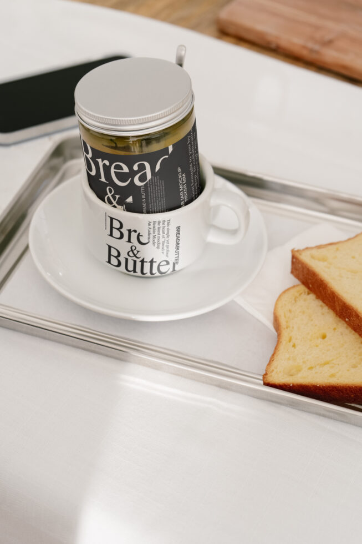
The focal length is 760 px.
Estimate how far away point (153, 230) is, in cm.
47.1
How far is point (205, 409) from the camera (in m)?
0.460
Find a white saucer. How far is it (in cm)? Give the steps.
Position in the image: (137, 291)
Edges: (30, 251), (251, 279)
Size in pixels = √((251 - 30)² + (279 - 251)²) = 223 px
Physical size ≈ 14.8 cm
Distance from the camera = focal length × physical size / size in pixels = 760 × 14.8 / 223 = 50.4 cm
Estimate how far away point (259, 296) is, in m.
0.516
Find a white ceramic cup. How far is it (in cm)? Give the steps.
Position in the image: (159, 230)
Edges: (86, 240), (247, 217)
Size in pixels = √((247 - 86)² + (240 - 217)²) = 163 px
Physical size ≈ 10.4 cm
Distance from the camera = focal length × physical size / size in pixels = 760 × 10.4 / 163 = 48.5 cm
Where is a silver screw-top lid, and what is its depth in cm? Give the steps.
Position in the image: (133, 96)
Edges: (76, 103), (191, 90)
Size in pixels = √((191 - 76)² + (103 - 90)²) = 116 px
Physical size ≈ 6.7 cm
Distance from the camera = focal length × physical size / size in pixels = 760 × 6.7 / 116 = 43.9 cm
